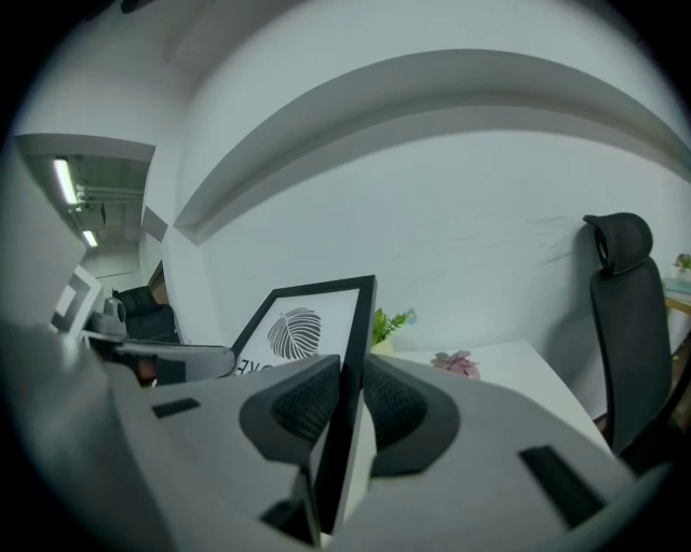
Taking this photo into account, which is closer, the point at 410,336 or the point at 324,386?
the point at 324,386

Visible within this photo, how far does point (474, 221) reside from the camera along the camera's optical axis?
0.344m

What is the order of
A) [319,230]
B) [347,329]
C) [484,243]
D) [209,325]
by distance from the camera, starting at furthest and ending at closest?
1. [209,325]
2. [319,230]
3. [484,243]
4. [347,329]

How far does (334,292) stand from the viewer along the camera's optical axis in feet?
0.557

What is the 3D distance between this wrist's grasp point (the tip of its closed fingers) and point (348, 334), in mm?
27

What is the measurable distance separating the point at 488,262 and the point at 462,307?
137 millimetres

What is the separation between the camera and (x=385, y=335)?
389mm

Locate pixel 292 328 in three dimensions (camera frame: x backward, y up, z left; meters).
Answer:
(-0.152, -0.054, 0.058)

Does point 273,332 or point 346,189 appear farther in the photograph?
point 346,189

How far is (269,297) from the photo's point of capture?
198 mm

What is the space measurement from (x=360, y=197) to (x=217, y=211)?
80.0 centimetres

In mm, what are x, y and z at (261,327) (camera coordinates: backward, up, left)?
(-162, -58, 98)

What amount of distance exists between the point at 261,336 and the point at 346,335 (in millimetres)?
93

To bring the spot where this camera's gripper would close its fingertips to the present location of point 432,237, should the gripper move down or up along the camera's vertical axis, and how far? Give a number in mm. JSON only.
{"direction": "up", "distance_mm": 148}

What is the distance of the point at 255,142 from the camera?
41.2 cm

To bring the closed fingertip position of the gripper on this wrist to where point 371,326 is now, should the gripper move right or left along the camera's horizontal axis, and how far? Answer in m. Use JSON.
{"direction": "right", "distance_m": 0.025}

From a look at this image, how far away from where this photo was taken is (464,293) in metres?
0.376

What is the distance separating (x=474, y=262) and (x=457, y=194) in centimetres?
18.0

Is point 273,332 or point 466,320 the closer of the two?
point 273,332

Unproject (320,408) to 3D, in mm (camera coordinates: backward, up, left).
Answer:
(-78, -77, 18)

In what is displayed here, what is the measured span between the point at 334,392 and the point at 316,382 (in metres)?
0.027

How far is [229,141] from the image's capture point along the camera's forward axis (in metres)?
0.402

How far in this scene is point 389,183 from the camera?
40.4 cm

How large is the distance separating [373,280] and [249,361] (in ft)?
0.498

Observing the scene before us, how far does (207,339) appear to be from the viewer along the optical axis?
0.957 meters

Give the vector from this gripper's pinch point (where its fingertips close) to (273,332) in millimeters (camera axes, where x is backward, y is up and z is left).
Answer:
(-47, -7, 72)

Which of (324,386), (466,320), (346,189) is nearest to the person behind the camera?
(324,386)
